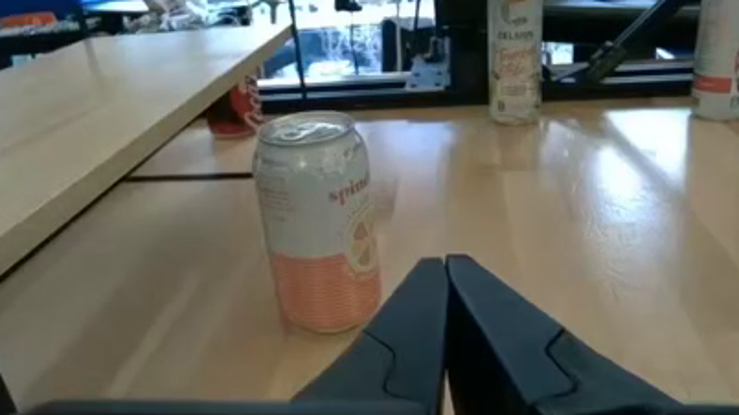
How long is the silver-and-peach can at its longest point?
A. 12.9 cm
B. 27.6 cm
A.
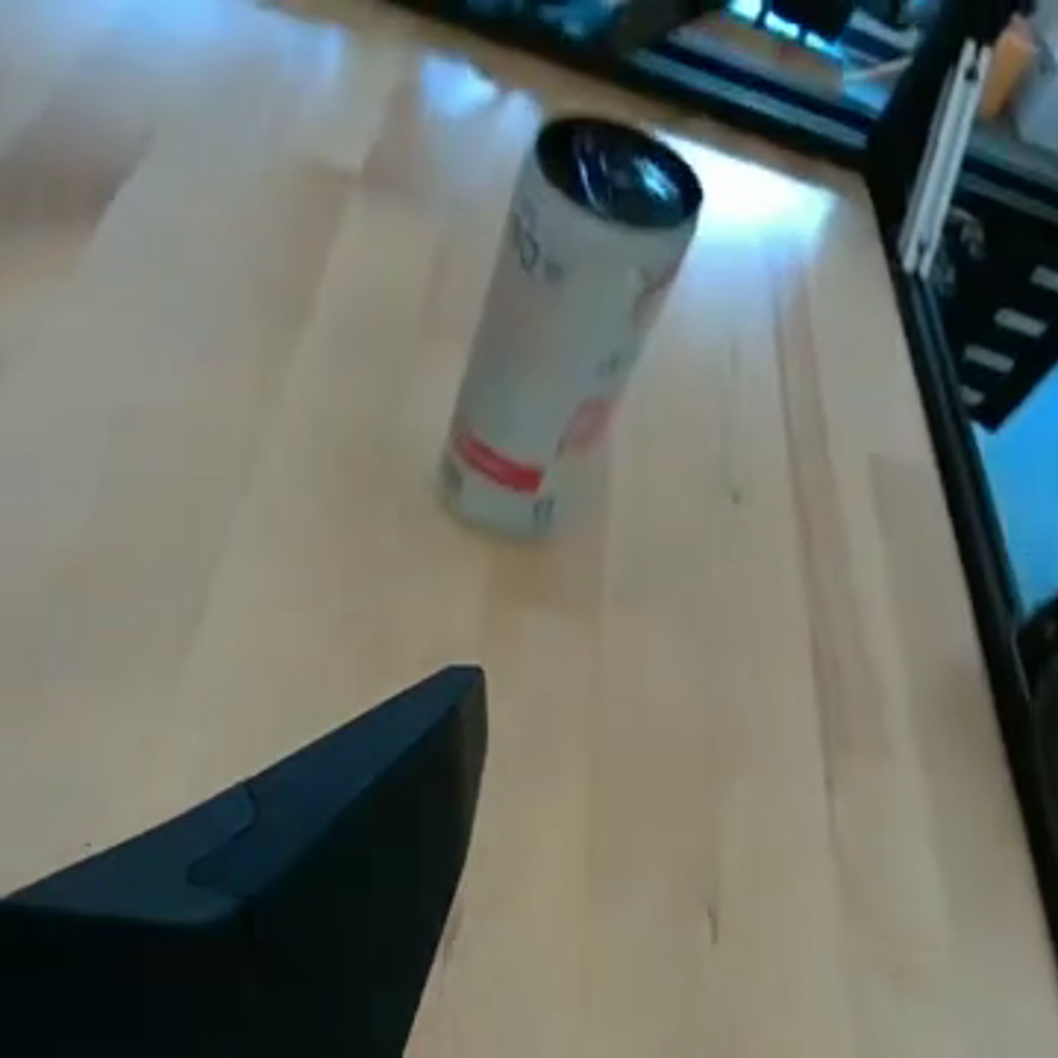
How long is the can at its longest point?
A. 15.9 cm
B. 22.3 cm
A.
